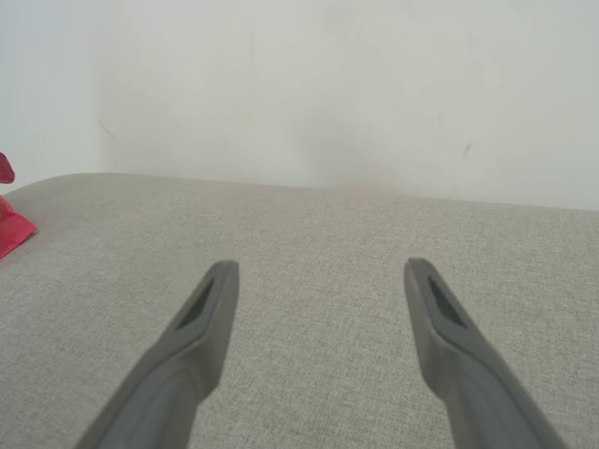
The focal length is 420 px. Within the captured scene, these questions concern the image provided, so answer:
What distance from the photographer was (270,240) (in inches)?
12.46

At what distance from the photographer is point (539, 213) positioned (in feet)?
0.979

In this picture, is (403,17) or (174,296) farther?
(403,17)

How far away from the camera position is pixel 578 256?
0.245 m

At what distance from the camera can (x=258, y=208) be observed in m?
0.374

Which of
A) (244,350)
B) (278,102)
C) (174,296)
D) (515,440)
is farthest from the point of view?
(278,102)

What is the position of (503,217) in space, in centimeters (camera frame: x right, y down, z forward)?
(15.2, -0.6, 30.2)

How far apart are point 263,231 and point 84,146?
21.87 inches

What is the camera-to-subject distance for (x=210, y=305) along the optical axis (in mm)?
94

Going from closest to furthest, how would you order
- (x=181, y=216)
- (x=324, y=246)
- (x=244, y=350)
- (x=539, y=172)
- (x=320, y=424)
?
(x=320, y=424)
(x=244, y=350)
(x=324, y=246)
(x=181, y=216)
(x=539, y=172)

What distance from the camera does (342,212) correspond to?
1.137 feet

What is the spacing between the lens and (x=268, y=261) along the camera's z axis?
0.290 metres

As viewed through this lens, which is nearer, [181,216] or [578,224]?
[578,224]

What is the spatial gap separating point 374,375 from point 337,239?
130 mm

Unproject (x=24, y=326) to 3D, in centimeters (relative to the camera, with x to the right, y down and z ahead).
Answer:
(-17.3, 6.5, 27.2)

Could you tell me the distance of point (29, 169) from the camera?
849 millimetres

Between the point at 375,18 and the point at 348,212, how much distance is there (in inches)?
9.45

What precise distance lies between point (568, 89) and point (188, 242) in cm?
38.8

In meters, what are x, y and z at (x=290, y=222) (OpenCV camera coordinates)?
(-0.006, -0.002, 0.340)

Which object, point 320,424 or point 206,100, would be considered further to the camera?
point 206,100

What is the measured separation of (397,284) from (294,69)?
36.0 cm

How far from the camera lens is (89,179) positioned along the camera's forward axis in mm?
550

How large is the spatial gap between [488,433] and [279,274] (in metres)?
0.218
